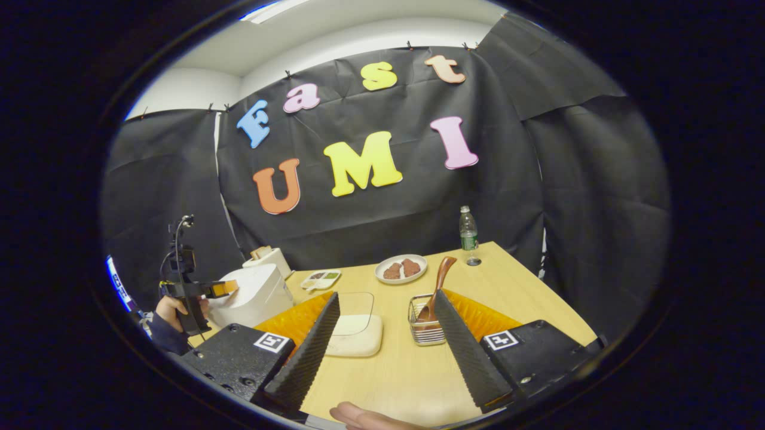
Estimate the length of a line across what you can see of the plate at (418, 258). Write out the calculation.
Actual size ≈ 19.3 cm
Edge pixels: (375, 275), (427, 263)
Apparent size = √((427 - 375)² + (275 - 263)²) = 53 px
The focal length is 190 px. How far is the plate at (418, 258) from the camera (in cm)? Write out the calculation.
Depth = focal length · actual size / apparent size = 190 · 19.3 / 53 = 69.2 cm
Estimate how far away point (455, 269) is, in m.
0.596
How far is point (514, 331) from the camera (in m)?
0.061
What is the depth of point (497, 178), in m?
0.786
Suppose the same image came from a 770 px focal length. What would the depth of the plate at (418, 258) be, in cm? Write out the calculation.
Depth = focal length · actual size / apparent size = 770 · 19.3 / 53 = 280.4 cm
